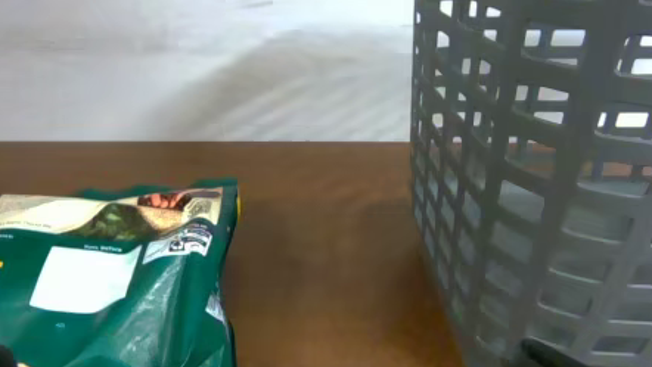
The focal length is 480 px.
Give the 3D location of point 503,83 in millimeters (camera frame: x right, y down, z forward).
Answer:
(71, -41, 205)

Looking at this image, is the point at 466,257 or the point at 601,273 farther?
the point at 466,257

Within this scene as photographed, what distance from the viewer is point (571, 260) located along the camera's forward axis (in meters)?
0.219

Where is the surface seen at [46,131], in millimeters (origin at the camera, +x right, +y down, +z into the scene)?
(-369, -69, 597)

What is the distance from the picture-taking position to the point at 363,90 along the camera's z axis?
1.993ft

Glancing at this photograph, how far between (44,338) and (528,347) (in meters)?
0.243

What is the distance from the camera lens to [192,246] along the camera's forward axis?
27.2cm

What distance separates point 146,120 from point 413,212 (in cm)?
36.0

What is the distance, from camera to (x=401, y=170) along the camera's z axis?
57.1 cm

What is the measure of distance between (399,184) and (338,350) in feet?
0.827

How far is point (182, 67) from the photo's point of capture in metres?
0.575

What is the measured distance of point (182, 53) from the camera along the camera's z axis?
1.864 ft

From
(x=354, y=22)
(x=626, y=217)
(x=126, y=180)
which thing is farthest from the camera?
(x=354, y=22)

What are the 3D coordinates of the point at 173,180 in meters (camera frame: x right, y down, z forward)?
(-0.171, -0.003, 0.522)

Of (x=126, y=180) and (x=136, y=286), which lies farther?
(x=126, y=180)

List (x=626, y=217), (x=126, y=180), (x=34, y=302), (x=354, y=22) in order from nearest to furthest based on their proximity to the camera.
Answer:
(x=626, y=217) → (x=34, y=302) → (x=126, y=180) → (x=354, y=22)

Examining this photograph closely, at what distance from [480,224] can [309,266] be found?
0.599 ft

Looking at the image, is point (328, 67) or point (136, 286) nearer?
point (136, 286)

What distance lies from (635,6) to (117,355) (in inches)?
10.36

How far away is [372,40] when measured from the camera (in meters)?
0.580

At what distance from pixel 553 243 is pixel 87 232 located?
0.866 feet

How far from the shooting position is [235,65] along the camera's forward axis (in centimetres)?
58.0

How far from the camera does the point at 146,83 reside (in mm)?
580
